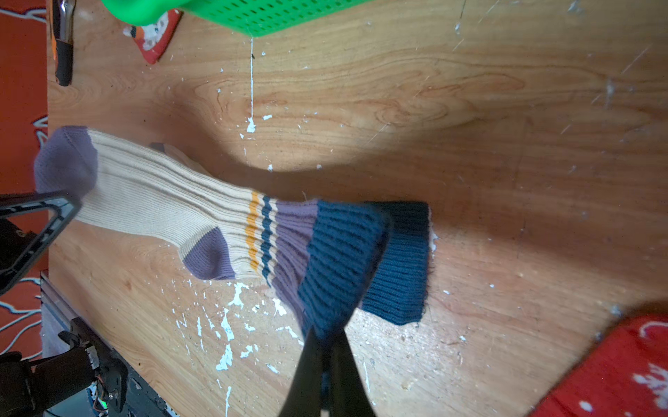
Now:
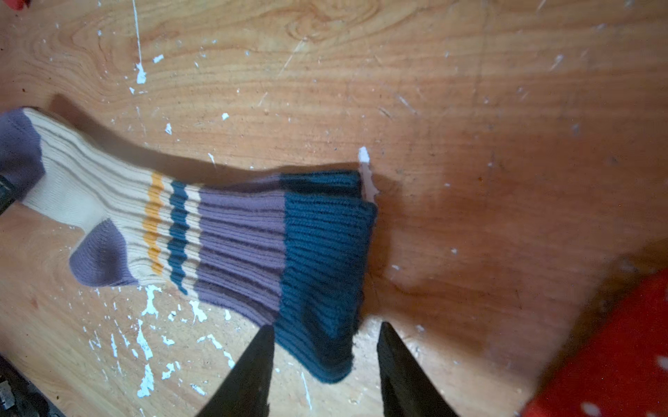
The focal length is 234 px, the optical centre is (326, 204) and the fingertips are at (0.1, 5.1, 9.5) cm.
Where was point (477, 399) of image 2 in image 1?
[503, 394]
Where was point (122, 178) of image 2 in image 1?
[227, 195]
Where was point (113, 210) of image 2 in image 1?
[219, 220]
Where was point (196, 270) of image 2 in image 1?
[273, 268]
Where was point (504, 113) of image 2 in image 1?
[534, 197]
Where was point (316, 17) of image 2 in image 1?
[398, 110]
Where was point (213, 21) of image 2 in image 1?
[316, 99]
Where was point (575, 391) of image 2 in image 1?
[576, 393]
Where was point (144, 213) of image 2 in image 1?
[246, 222]
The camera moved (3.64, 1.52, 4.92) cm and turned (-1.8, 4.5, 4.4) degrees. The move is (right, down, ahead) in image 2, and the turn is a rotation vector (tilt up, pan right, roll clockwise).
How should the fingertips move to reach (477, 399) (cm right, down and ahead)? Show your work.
In image 1: (503, 394)
Lens distortion: small, but non-square pixels can throw off triangulation
Estimated depth ≈ 9.7 cm
Right of the camera ≈ 6.3 cm
Down from the camera ≈ 7.6 cm
From the fingertips = (right, down, depth) - fingertips = (6.3, 7.6, 9.7) - (0.1, 5.1, 9.5) = (6.2, 2.5, 0.2) cm
Between the fingers? no
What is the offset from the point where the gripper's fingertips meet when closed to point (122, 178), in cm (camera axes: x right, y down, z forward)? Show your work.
In image 1: (227, 195)
Lens distortion: small
Without the rotation = (227, 195) rotated by (1.8, -4.5, -4.4) degrees = (204, 196)
Shift in x = 204 - 122 = 82 px
Pixels from centre = 204 - 326 = -122 px
Depth = (focal length * move right - pixels from centre * move ahead) / shift = (234 * 3.64 - (-122) * 4.92) / 82 = (851.76 - (-600.24)) / 82 = 1452 / 82 = 17.7 cm
Right of the camera ≈ -15.5 cm
Down from the camera ≈ -1.8 cm
From the fingertips = (right, down, depth) - fingertips = (-15.5, -1.8, 17.7) - (0.1, 5.1, 9.5) = (-15.6, -6.9, 8.2) cm
Between the fingers? no
